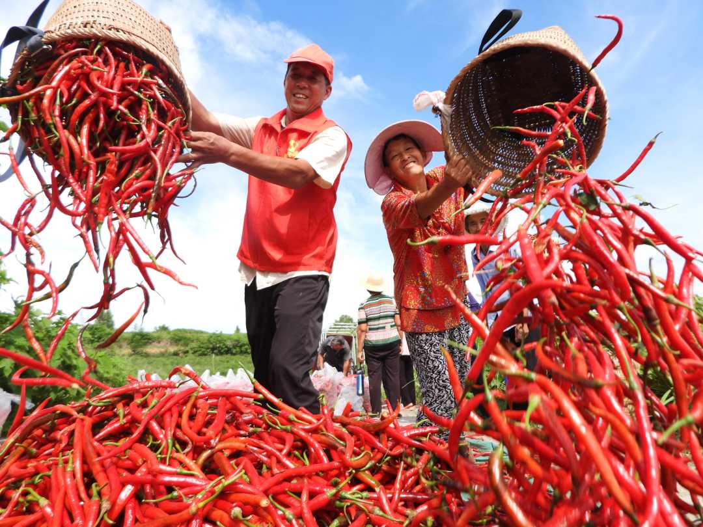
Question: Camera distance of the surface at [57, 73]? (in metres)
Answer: 1.86

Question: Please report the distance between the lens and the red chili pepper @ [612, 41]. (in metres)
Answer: 1.77

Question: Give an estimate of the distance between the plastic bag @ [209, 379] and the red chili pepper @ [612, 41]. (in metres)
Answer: 3.04

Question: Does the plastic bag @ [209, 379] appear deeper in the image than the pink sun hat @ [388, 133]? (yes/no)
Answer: Yes

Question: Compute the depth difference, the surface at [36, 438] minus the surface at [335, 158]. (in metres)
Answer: -0.90

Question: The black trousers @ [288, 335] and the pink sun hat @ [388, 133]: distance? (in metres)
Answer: 1.16

